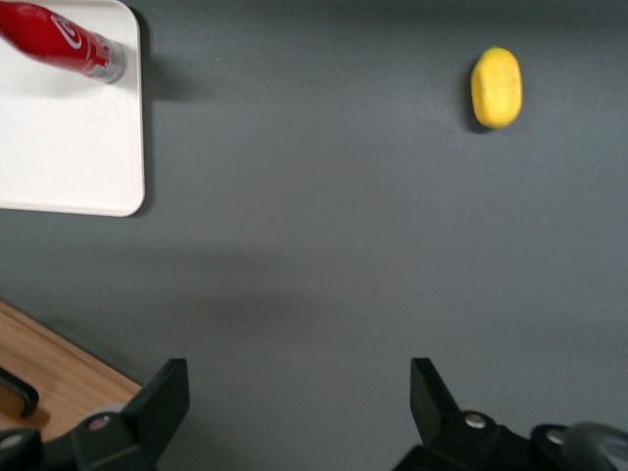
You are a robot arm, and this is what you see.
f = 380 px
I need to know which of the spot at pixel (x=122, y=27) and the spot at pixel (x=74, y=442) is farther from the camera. The spot at pixel (x=122, y=27)
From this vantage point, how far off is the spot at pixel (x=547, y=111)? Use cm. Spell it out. Forty-five centimetres
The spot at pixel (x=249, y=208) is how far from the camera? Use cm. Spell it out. Fifty centimetres
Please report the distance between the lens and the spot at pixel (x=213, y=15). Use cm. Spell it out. Forty-five centimetres
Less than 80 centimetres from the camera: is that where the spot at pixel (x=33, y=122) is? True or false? True
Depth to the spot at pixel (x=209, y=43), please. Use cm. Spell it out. Forty-six centimetres
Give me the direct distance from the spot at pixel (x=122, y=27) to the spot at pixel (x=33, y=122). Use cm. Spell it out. Seventeen centimetres
